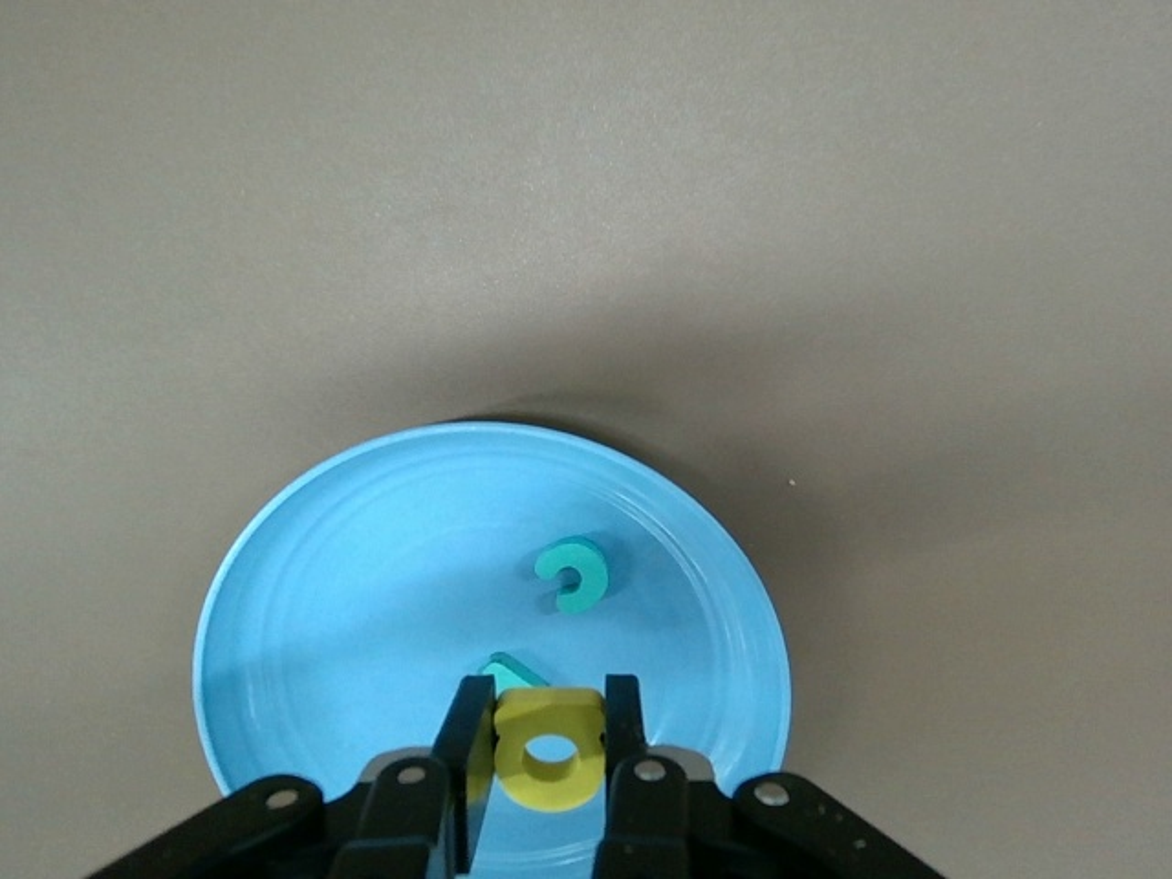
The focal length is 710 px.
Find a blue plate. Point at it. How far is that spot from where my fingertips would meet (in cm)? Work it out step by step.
Where the fingertips would meet: pixel (547, 715), depth: about 16.4 cm
Blue plate: pixel (379, 577), depth: about 24.2 cm
Ahead = object depth - fingertip depth = 24.2 - 16.4 = 7.8 cm
Right of the fingertips: about -6.2 cm
Down from the fingertips: about -1.8 cm
Total distance = sqrt(ahead^2 + right^2 + down^2) = sqrt(7.8^2 + (-6.2)^2 + (-1.8)^2) = 10.1 cm
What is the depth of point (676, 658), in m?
0.246
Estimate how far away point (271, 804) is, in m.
0.106
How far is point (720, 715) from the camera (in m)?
0.246
